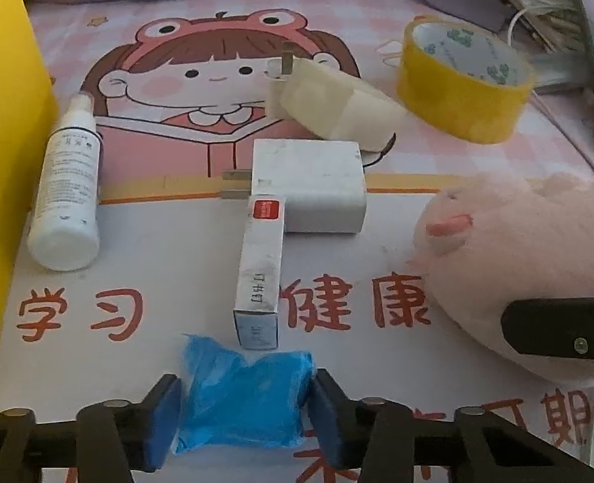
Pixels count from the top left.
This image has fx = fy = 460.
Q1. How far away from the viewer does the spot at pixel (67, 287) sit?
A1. 7.2 inches

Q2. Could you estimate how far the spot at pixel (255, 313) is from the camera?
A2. 5.9 inches

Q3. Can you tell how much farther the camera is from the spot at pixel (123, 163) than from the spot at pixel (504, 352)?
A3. 3.1 inches

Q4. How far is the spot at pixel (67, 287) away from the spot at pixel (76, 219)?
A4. 1.3 inches

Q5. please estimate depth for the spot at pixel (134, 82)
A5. 11.2 inches

